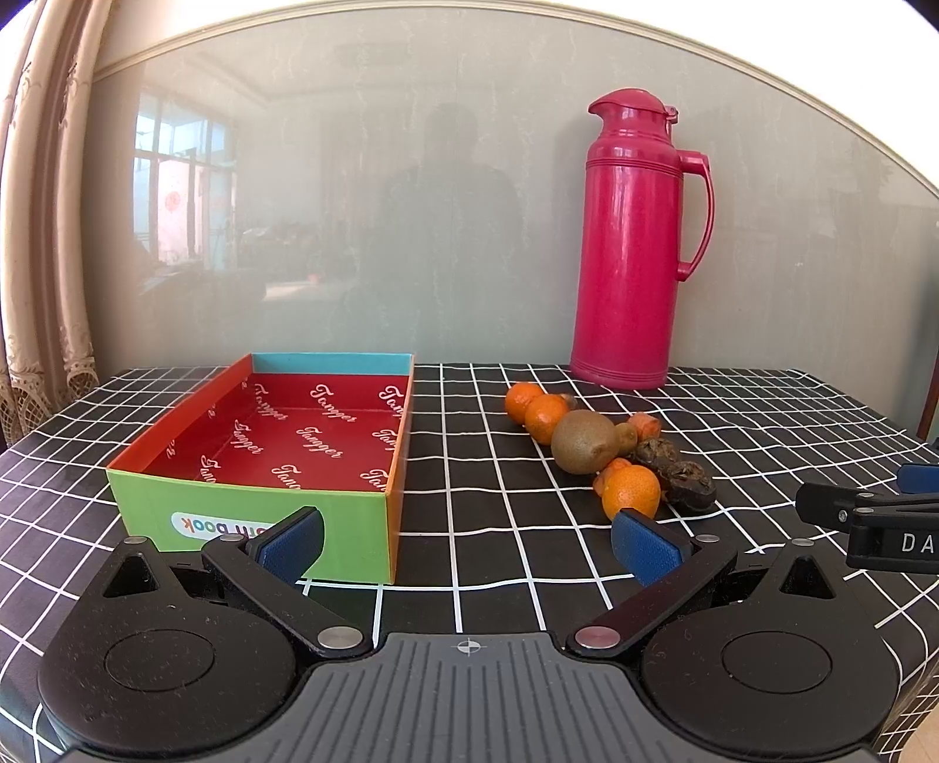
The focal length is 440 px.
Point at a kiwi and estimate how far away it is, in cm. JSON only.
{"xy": [585, 444], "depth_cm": 29.5}
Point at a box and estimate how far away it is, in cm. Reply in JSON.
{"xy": [285, 433], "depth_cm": 36.4}
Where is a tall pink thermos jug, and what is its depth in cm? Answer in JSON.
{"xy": [634, 269], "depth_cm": 47.8}
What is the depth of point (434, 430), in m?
0.395
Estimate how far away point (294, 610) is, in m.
0.066
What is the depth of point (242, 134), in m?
0.478
